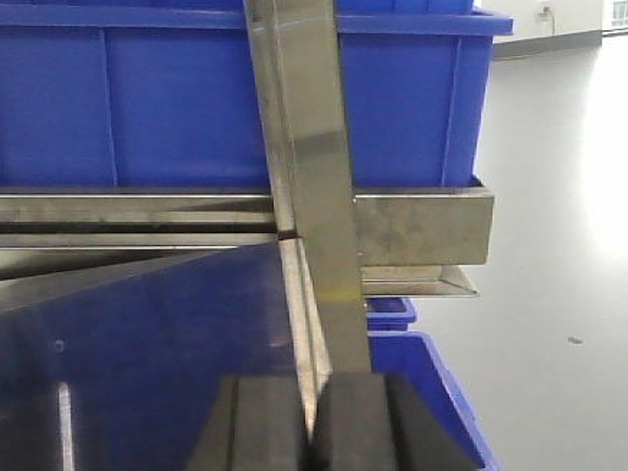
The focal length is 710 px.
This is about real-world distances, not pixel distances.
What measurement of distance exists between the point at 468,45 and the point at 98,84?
0.998 feet

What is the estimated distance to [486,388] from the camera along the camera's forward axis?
5.669 feet

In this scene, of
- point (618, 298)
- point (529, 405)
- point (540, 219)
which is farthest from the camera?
point (540, 219)

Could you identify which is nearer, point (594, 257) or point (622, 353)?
point (622, 353)

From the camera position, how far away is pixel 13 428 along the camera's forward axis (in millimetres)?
352

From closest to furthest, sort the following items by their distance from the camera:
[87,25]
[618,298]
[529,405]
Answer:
[87,25]
[529,405]
[618,298]

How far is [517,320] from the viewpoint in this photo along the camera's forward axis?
199.8cm

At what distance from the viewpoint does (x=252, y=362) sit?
0.388 meters

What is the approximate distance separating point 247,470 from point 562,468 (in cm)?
153.5

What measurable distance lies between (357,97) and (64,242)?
263mm

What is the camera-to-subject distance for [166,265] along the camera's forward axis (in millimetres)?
532

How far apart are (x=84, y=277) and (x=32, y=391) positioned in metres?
0.153

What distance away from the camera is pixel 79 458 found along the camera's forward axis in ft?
1.109

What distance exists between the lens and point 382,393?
4.19 inches

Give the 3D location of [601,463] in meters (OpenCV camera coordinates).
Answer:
(0.587, 0.466, 1.477)

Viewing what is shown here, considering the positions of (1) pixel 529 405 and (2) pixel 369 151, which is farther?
(1) pixel 529 405

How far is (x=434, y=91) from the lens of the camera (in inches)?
23.25

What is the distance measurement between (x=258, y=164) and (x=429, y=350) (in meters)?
0.648

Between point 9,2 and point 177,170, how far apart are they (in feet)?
0.598

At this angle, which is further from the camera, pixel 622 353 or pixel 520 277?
pixel 520 277

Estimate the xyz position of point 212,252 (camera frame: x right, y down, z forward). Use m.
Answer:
(-0.077, 0.013, 0.545)

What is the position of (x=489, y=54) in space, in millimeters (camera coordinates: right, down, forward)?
(150, -156, 614)

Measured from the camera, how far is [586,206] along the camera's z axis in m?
2.700
